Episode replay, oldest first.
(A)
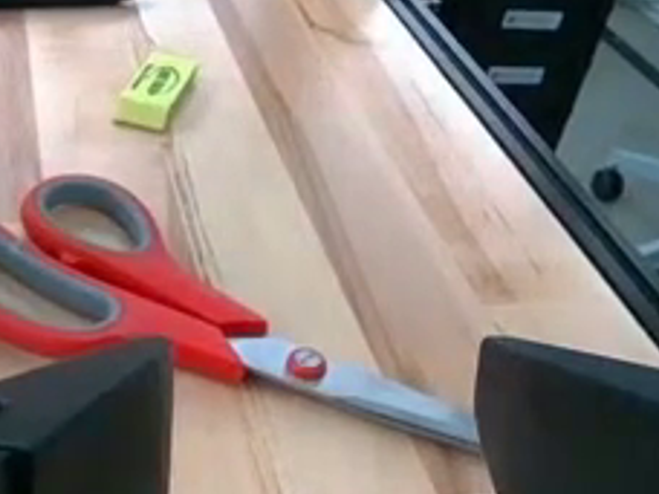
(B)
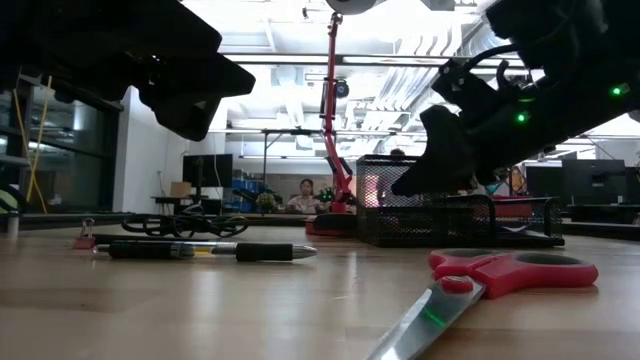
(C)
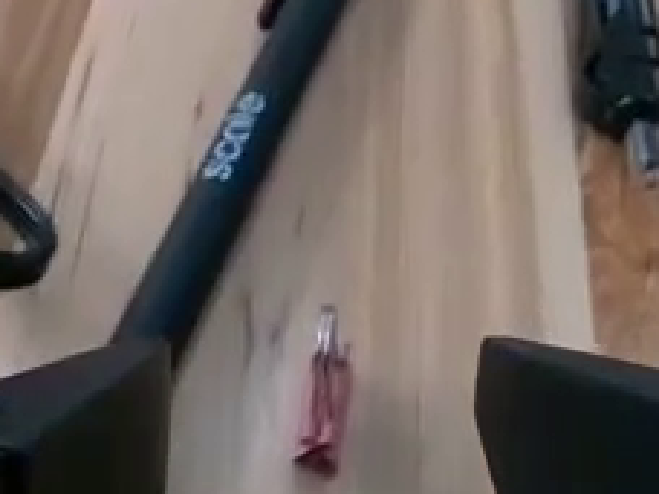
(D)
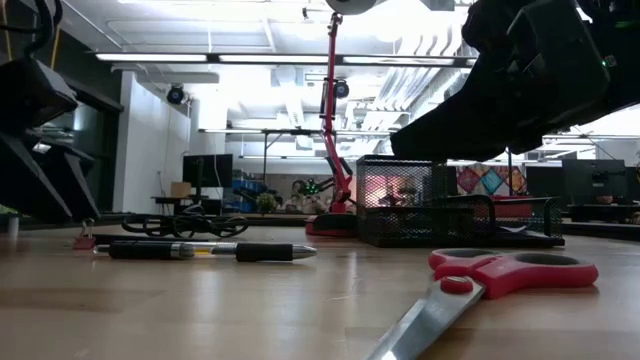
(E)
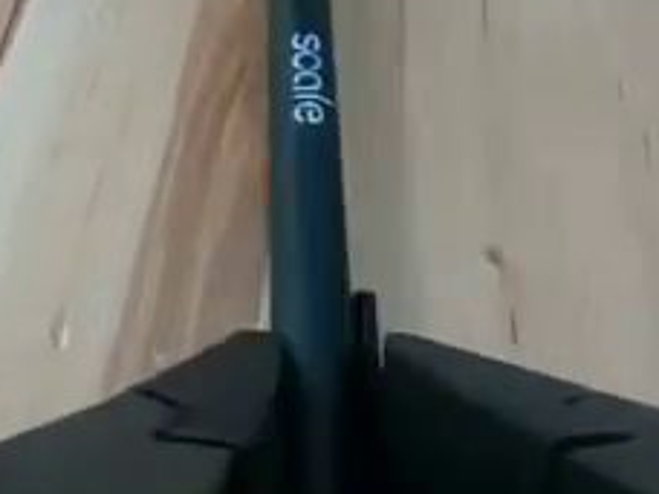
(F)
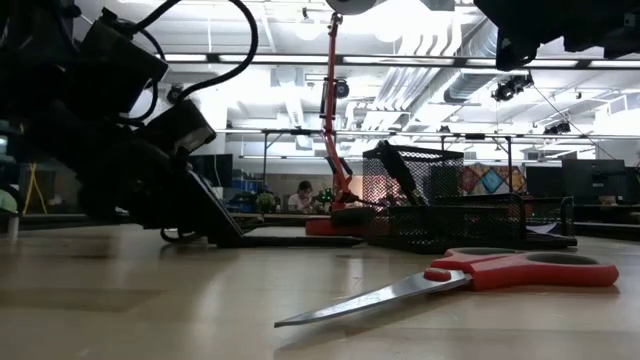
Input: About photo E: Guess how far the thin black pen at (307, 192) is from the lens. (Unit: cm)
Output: 12.0 cm
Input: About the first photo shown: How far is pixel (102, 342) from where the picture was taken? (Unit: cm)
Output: 24.9 cm
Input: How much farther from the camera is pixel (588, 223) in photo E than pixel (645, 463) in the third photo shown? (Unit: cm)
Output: 5.5 cm
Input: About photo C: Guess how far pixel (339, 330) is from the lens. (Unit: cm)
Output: 14.0 cm
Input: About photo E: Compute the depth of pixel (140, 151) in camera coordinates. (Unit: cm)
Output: 13.4 cm
